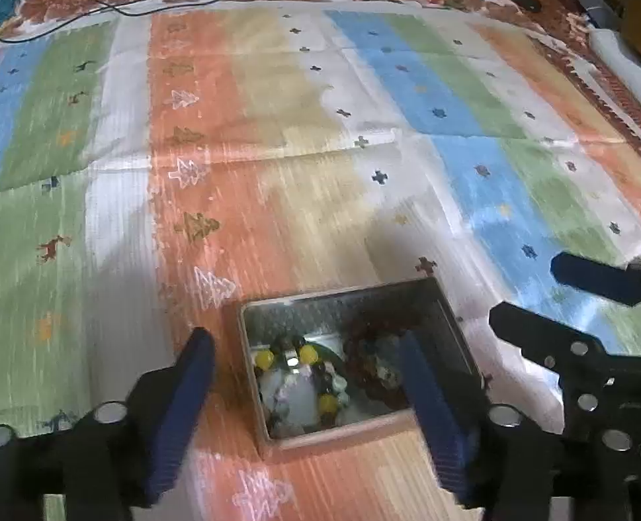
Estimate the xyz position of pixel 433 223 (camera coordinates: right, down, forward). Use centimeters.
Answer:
(11.4, -3.6, 39.8)

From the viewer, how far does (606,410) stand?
97 millimetres

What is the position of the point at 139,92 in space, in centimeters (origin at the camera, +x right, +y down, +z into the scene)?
(-22.8, -21.0, 44.5)

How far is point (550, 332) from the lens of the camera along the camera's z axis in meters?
0.140

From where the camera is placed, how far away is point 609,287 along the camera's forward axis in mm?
168

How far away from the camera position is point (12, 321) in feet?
0.865

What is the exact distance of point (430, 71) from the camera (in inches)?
22.95

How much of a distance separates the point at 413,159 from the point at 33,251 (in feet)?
1.332

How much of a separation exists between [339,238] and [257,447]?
0.649 ft

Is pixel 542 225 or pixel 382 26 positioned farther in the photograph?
pixel 382 26

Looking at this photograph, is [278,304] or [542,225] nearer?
[278,304]

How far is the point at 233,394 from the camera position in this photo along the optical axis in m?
0.274

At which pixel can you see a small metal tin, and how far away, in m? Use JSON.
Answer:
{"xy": [432, 300], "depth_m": 0.287}

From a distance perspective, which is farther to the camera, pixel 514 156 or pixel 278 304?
pixel 514 156

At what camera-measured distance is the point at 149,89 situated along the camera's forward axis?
17.80 inches

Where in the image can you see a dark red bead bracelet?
(370,360)

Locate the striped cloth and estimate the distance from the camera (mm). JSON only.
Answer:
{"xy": [300, 132], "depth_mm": 442}

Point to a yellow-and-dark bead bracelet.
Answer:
(300, 383)

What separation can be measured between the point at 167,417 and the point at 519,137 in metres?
0.587

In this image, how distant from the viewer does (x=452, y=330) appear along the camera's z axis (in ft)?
0.875

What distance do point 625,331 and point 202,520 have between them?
44.8 centimetres
